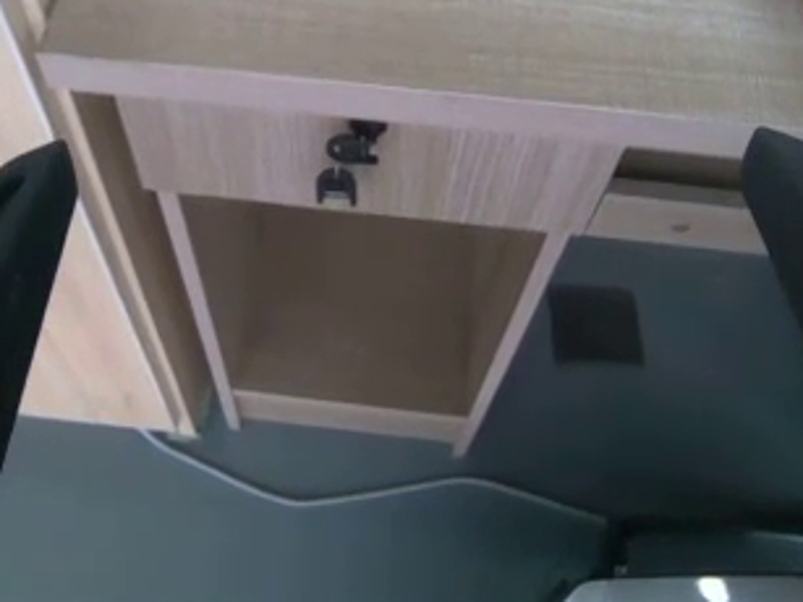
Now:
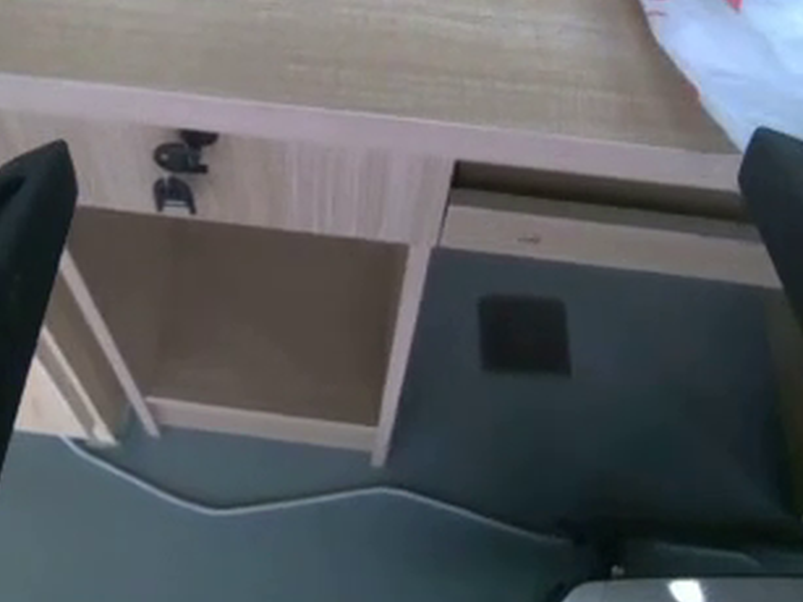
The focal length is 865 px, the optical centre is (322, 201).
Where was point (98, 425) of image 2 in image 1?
[183, 419]
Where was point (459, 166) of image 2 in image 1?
[627, 154]
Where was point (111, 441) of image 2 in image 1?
[192, 434]
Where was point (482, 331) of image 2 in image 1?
[553, 321]
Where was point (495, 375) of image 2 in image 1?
[567, 366]
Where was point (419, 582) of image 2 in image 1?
[506, 571]
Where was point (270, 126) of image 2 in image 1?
[452, 117]
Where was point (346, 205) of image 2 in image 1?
[500, 195]
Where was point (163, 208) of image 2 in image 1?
[323, 199]
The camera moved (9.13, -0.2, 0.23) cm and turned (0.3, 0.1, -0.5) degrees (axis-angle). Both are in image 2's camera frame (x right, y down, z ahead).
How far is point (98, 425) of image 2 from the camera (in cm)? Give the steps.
In image 1: (183, 419)
Lens distortion: small
With the camera's turn undone = (183, 419) rotated by (-0.3, -0.1, 0.5) degrees = (179, 423)
Shift in x = 179 - 98 = 81 px
Pixels from centre = 179 - 322 = -143 px
Depth = (focal length * move right - pixels from centre * move ahead) / shift = (865 * 9.13 - (-143) * 0.23) / 81 = (7897.45 - (-32.89)) / 81 = 7930.34 / 81 = 97.9 cm
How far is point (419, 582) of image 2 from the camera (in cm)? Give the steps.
In image 1: (506, 571)
Lens distortion: small
With the camera's turn undone = (506, 571) rotated by (-0.3, -0.1, 0.5) degrees = (502, 578)
Shift in x = 502 - 419 = 83 px
Pixels from centre = 502 - 322 = 180 px
Depth = (focal length * move right - pixels from centre * move ahead) / shift = (865 * 9.13 - 180 * 0.23) / 83 = (7897.45 - 41.4) / 83 = 7856.05 / 83 = 94.7 cm
